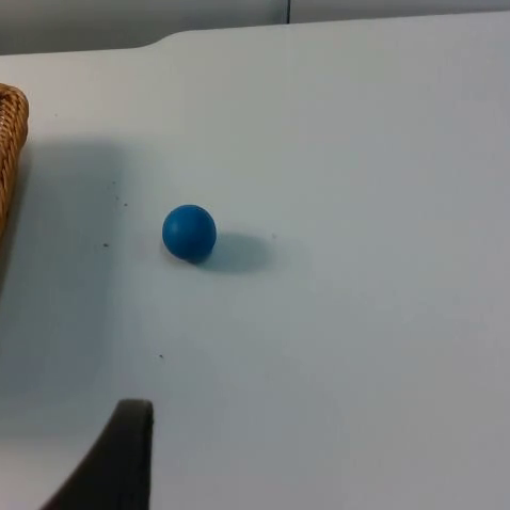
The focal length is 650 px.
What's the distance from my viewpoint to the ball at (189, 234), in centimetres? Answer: about 46.4cm
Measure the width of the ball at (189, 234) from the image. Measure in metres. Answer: about 0.040m
